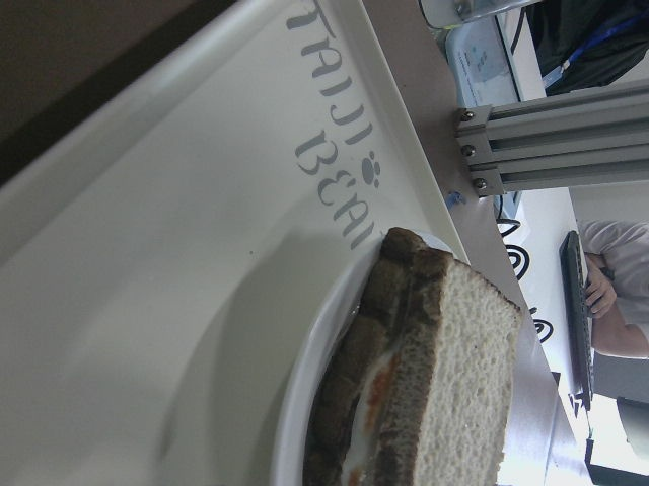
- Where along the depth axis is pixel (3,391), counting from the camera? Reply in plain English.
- The picture puts pixel (3,391) at a depth of 5.1 inches.
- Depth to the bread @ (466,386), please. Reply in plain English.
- In camera coordinates, the bread @ (466,386) has a depth of 6.9 inches.
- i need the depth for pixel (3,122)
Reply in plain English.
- The camera's distance to pixel (3,122) comes out to 5.0 inches.
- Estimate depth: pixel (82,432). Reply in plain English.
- The picture puts pixel (82,432) at a depth of 5.6 inches.
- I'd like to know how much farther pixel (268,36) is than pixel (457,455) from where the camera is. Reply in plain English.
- In this image, pixel (268,36) is behind pixel (457,455) by roughly 1.1 inches.
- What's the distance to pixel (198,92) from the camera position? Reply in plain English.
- The picture puts pixel (198,92) at a depth of 6.7 inches.
